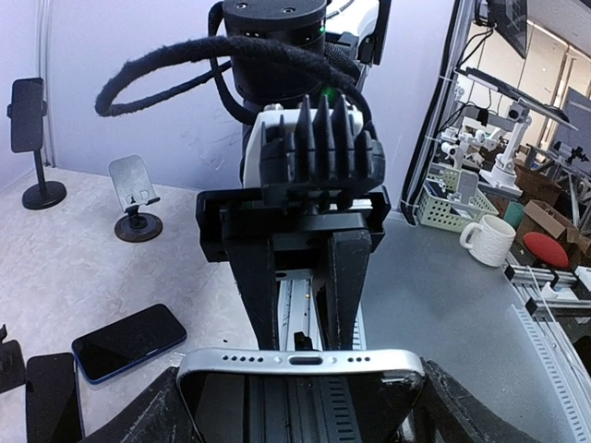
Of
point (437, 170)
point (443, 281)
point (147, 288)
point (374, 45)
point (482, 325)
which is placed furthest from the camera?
point (437, 170)

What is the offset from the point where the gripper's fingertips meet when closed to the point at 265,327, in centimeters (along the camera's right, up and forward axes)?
(-1.5, 0.4, 4.5)

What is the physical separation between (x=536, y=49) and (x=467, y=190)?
485.9cm

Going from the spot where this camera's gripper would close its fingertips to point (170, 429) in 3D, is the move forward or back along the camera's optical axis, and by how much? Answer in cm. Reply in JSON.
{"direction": "back", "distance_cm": 1.8}

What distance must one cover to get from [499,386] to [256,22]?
0.527m

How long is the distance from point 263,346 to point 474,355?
1.435ft

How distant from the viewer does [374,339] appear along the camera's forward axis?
17.31 inches

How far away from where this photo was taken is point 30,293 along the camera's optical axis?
1.214 ft

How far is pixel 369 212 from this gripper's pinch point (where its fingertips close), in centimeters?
9.6

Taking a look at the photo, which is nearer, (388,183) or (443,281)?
(443,281)

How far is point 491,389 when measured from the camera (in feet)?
1.223

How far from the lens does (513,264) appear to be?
2.223 feet

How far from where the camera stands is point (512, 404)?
34.8cm

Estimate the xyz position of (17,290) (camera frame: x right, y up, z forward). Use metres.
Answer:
(-0.431, -0.105, 0.365)

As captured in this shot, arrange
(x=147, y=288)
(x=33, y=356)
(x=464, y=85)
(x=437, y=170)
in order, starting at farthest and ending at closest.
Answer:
(x=437, y=170), (x=464, y=85), (x=147, y=288), (x=33, y=356)

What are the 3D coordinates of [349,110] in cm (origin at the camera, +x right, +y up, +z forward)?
(1.5, 3.1, 8.7)

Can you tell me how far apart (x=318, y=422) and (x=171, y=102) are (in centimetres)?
77.2

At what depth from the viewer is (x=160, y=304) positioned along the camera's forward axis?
0.416 metres

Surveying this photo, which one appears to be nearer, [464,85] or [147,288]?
[147,288]

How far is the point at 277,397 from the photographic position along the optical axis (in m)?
0.077

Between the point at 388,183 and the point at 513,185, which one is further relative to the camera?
the point at 513,185

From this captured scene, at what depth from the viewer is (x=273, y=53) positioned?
8.1cm

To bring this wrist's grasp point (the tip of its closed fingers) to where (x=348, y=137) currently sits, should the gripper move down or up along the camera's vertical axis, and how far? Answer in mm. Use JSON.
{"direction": "up", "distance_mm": 73}

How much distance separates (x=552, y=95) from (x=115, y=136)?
19.120 ft

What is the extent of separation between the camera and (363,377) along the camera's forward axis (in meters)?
0.076

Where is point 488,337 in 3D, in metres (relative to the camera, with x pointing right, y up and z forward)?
(0.325, -0.196, 0.465)

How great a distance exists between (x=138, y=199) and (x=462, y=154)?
1090 mm
